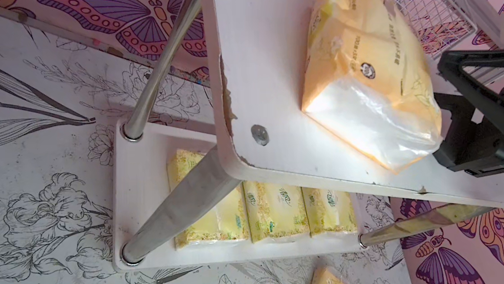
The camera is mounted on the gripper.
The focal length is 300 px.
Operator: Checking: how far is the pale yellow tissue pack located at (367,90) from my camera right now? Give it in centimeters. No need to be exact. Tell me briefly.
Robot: 18 cm.
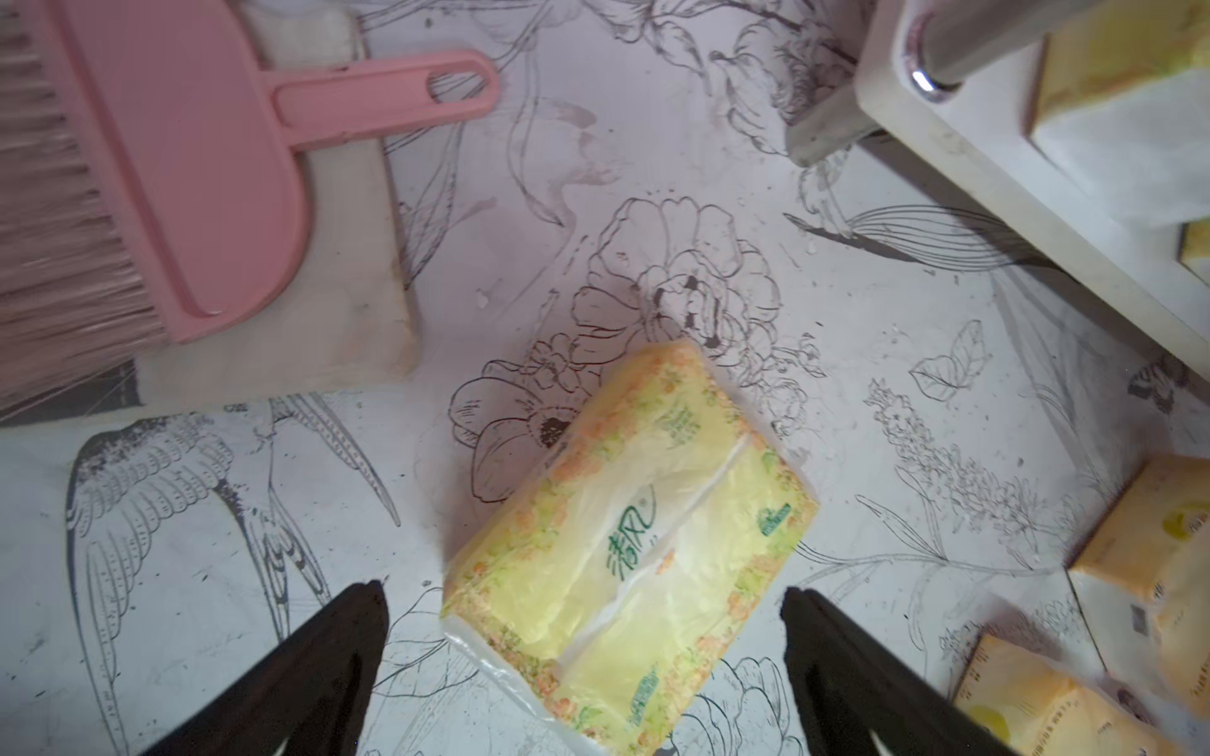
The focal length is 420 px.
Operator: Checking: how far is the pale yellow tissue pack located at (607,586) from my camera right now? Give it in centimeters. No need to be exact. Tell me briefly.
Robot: 15 cm.
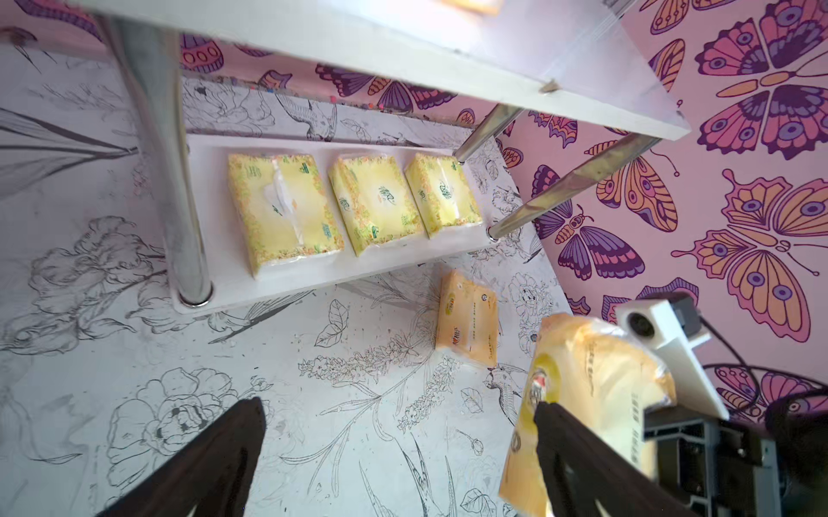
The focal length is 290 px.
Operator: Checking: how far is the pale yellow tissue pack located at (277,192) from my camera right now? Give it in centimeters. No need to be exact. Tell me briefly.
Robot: 31 cm.
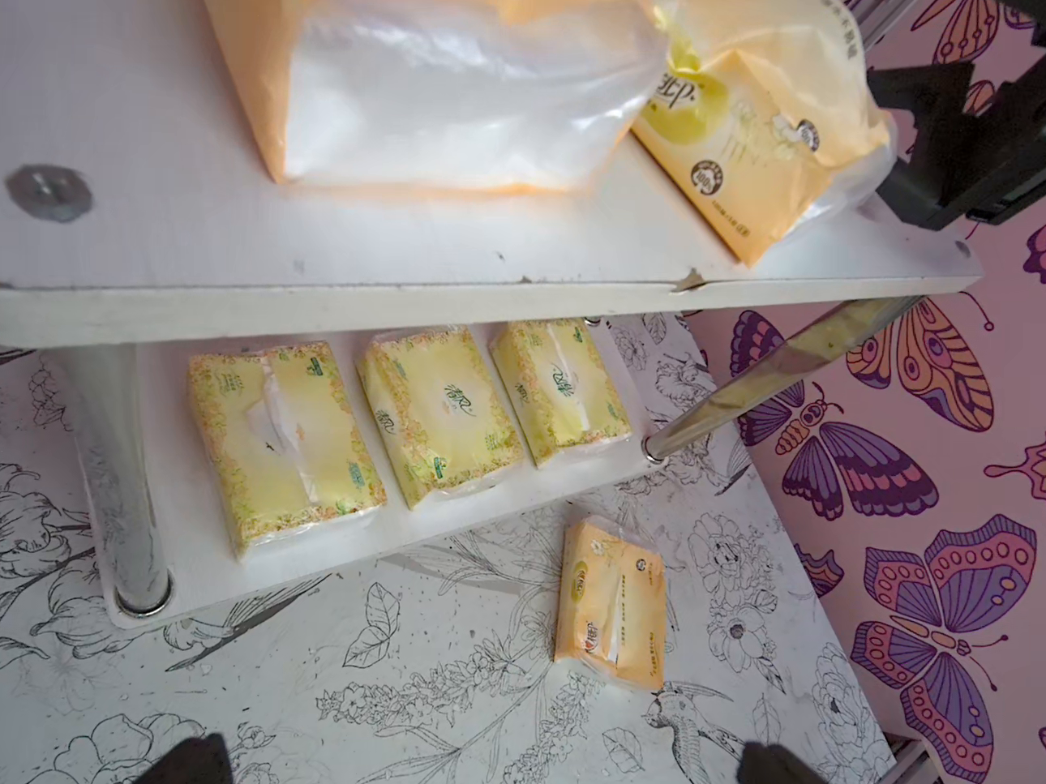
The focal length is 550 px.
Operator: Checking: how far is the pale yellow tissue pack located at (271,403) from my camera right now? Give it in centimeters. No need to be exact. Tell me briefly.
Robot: 35 cm.
